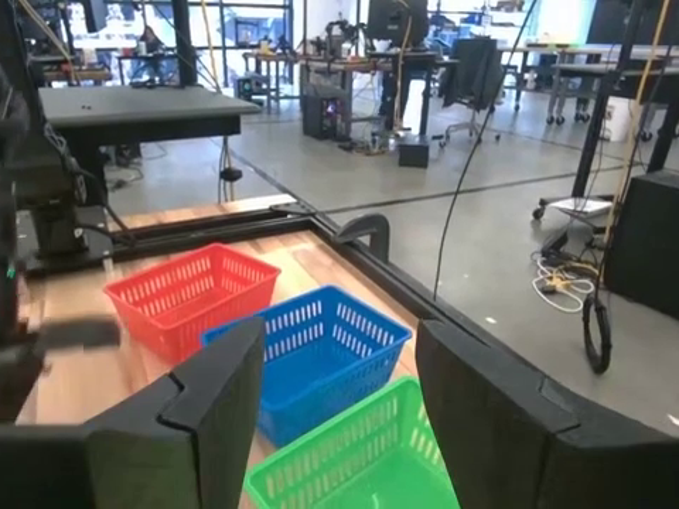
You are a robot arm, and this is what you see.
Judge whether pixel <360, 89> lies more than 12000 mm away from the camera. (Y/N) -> N
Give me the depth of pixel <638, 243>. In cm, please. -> 222.6 cm
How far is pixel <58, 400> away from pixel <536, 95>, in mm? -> 6476 mm
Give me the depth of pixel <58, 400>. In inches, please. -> 15.0 in
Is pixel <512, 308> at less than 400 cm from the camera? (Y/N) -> Y
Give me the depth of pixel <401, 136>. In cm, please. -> 460.3 cm
